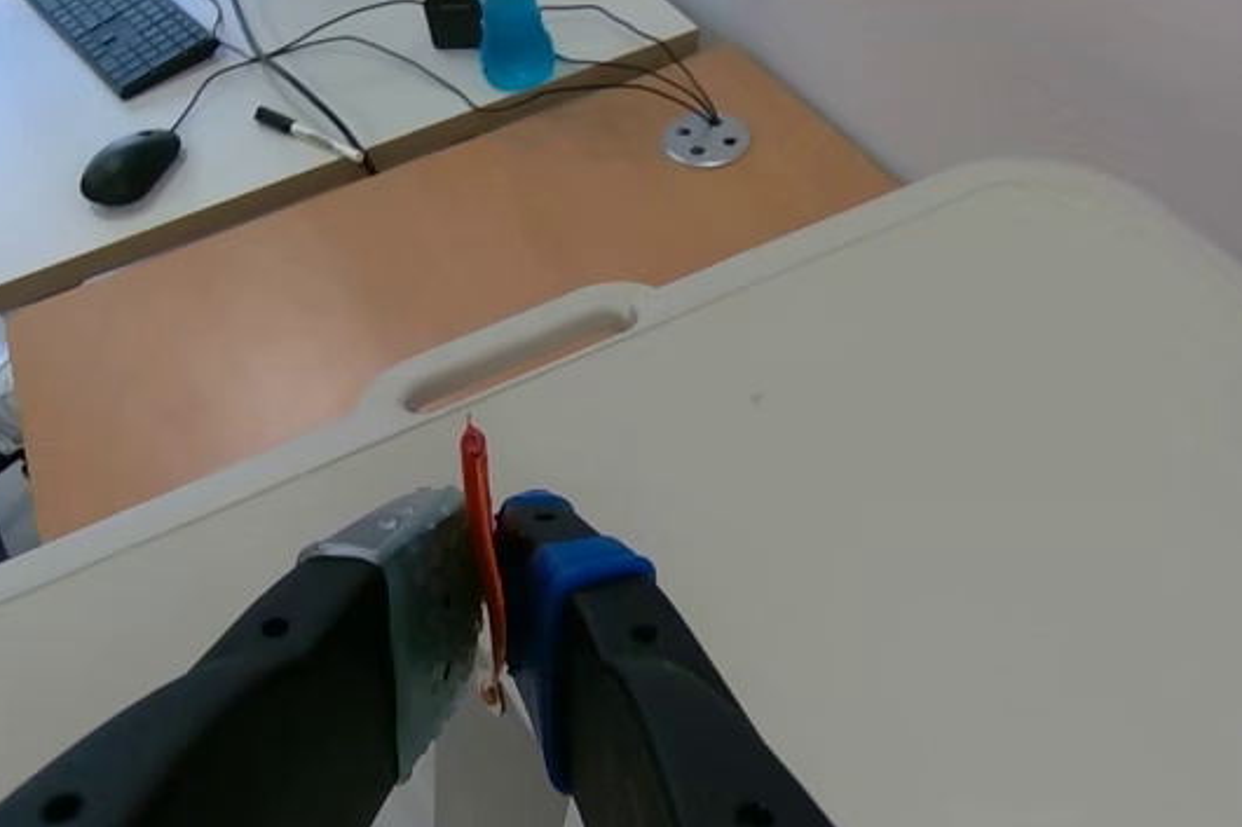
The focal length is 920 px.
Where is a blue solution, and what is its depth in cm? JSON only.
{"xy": [519, 55], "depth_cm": 83.4}
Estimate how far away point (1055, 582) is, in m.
0.297
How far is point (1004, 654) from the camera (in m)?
0.285
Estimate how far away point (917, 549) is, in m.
0.308
